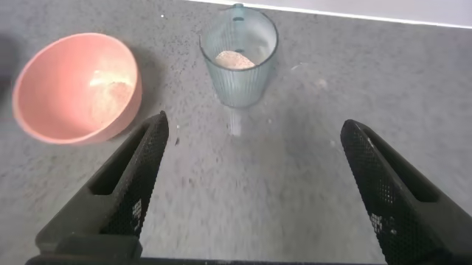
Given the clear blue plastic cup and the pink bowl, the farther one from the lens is the pink bowl.
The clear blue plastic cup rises 4 in from the countertop.
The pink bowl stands 3 in high.
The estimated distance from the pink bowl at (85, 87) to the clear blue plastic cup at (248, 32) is 10 in.
